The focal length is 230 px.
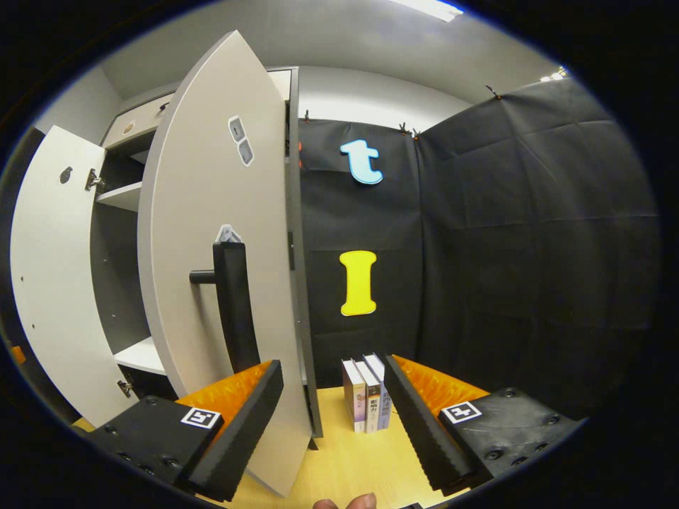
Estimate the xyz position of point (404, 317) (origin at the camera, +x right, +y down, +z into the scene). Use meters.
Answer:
(0.331, 0.356, 1.058)

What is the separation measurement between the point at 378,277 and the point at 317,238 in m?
0.341

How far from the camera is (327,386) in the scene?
3.116 ft

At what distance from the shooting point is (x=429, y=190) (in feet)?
3.375

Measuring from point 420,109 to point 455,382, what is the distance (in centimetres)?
169.1

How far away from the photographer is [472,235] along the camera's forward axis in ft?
2.681

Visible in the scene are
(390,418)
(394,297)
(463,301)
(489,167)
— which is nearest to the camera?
(390,418)

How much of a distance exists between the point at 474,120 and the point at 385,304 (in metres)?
1.065

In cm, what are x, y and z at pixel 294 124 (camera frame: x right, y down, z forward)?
(-7.5, -26.2, 33.4)

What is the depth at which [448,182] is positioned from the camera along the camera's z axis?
0.916 meters

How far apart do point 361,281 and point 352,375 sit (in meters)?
0.534

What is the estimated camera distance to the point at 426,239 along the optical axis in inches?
41.70

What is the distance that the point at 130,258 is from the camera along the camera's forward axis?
444 mm

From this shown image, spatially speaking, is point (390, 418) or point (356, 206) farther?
point (356, 206)

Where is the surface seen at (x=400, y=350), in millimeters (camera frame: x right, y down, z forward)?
(327, 567, 1053)

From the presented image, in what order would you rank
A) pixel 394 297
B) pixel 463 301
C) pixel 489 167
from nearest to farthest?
1. pixel 489 167
2. pixel 463 301
3. pixel 394 297

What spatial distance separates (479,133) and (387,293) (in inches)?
36.76

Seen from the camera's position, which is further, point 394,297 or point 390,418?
point 394,297

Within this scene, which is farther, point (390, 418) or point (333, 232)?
point (333, 232)

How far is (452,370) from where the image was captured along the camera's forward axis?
33.15 inches

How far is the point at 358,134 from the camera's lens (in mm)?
1028

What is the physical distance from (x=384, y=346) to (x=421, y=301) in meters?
0.315

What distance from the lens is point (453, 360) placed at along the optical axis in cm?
84.9
